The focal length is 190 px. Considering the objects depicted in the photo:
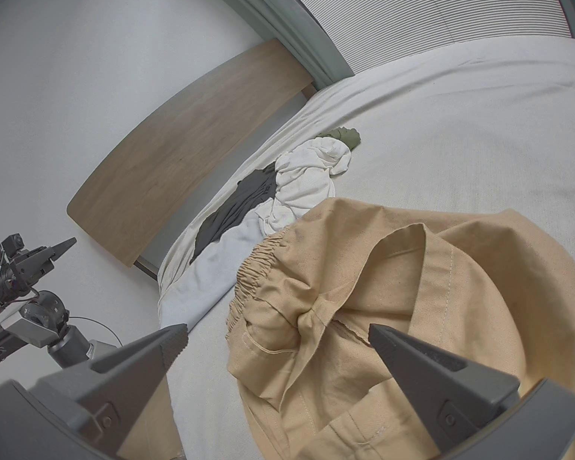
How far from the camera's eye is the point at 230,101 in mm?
846

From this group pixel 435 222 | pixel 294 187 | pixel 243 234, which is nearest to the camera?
pixel 435 222

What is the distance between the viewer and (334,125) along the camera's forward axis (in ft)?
1.67

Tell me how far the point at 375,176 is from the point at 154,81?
1.10 metres

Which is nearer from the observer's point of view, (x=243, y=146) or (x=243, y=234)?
(x=243, y=234)

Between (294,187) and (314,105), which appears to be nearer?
(294,187)

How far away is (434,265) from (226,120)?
3.326 ft

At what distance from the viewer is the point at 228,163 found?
0.94 m

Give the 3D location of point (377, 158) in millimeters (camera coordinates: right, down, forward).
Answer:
(154, -122, 306)

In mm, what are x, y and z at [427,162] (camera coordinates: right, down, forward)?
(194, -92, 226)

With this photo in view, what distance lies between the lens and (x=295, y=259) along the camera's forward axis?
0.16 meters

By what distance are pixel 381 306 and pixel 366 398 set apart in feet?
0.22

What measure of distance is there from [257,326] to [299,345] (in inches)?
1.63

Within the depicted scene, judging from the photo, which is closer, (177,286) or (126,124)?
(177,286)

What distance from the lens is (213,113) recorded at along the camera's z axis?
813 millimetres

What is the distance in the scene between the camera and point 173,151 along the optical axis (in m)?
0.74

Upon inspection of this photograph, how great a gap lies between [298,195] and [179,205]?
0.67 m

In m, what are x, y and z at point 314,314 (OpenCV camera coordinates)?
(0.020, 0.059, 0.129)

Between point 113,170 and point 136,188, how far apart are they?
132mm

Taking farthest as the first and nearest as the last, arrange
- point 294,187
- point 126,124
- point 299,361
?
point 126,124
point 294,187
point 299,361

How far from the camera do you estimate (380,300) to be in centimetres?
13.6

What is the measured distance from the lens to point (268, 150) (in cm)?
79.6

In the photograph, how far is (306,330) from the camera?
0.14m
